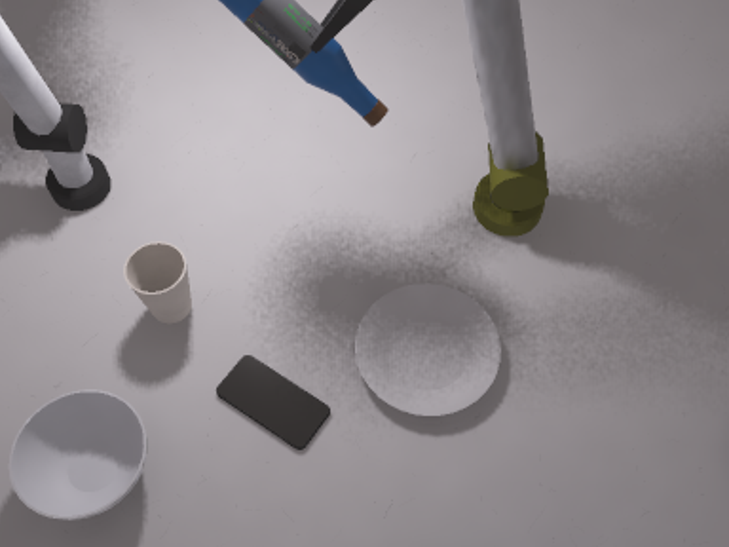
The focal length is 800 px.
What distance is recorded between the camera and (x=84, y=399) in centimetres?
100.5

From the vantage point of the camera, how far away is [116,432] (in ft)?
3.352

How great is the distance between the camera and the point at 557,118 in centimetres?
130.5

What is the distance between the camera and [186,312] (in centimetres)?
111.2

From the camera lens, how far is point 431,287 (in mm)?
1119

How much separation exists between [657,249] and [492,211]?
0.256m

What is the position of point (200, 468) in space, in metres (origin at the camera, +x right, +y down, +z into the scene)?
(-0.205, 0.244, 1.010)

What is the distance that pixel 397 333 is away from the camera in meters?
1.101

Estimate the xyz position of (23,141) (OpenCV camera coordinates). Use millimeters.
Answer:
(-451, -175, 1089)

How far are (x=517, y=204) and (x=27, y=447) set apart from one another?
70.8 cm

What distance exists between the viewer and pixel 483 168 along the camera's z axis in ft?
4.110

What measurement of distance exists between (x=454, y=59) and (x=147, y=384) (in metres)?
0.741

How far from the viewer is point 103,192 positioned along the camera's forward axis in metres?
1.205
